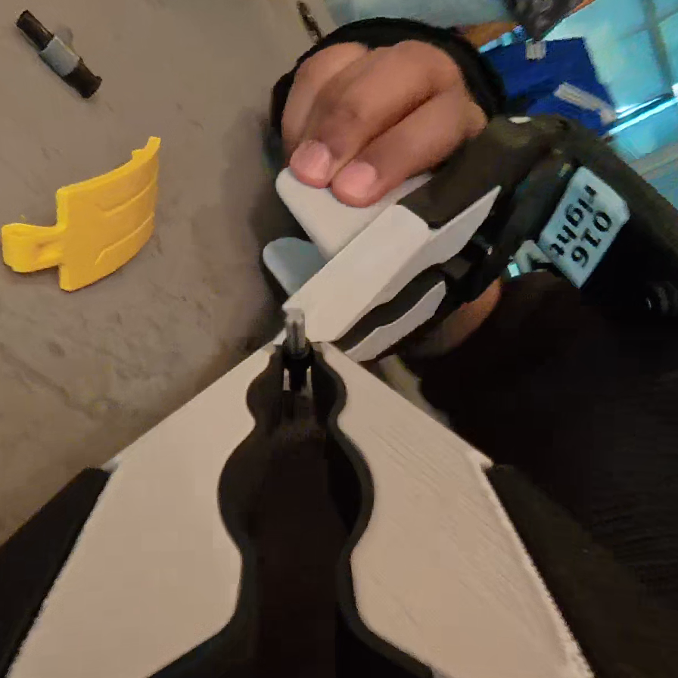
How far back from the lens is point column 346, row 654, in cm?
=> Estimated at 7.0 centimeters.
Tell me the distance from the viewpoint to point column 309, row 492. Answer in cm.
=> The depth is 22.8 centimeters.
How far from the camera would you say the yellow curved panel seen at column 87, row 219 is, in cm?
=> Somewhere near 14.1 centimeters.
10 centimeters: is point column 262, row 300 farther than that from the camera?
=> yes
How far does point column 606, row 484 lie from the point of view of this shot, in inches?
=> Roughly 9.2 inches.
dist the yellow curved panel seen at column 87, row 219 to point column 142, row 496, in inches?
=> About 3.2 inches apart.
